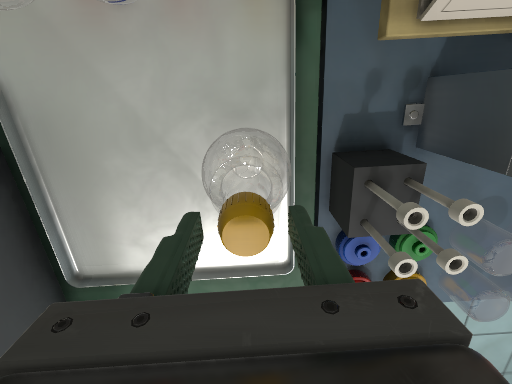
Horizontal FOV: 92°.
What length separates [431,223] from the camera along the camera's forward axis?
35.0 cm

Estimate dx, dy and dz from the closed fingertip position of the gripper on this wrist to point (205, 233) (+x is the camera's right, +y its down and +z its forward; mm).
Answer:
(-62, 37, 178)

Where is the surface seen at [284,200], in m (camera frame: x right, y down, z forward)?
(0.037, 0.011, 0.326)

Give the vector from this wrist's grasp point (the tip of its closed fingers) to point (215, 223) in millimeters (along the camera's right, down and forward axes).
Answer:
(-48, 23, 173)

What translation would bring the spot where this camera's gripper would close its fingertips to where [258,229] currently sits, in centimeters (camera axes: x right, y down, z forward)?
(0.8, 0.2, -1.7)

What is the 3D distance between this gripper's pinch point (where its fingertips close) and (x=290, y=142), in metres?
0.162

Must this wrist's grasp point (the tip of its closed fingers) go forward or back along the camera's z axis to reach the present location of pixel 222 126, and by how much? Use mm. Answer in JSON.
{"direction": "forward", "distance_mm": 127}

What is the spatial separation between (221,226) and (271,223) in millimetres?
30

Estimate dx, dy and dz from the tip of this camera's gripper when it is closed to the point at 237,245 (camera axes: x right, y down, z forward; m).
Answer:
(-0.004, 0.012, -0.013)

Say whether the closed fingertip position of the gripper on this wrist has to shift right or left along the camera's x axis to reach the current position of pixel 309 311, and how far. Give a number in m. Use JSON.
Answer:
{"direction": "right", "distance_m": 0.021}

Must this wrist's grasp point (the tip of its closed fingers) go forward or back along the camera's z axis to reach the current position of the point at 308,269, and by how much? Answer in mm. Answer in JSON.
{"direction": "back", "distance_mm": 59}

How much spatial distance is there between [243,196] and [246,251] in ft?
0.112

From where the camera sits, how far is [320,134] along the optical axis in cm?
30.5

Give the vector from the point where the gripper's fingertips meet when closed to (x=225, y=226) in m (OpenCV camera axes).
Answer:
(-0.011, 0.000, -0.018)

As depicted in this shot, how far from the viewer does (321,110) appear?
295mm

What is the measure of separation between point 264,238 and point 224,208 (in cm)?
3.1

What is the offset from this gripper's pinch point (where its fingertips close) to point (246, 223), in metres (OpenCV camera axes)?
(0.002, -0.001, -0.019)

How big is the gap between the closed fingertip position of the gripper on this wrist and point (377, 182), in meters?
0.159

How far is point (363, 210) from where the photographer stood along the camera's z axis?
0.261m

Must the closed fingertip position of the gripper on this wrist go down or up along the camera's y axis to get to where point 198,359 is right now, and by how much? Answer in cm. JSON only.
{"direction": "down", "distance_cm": 1.9}
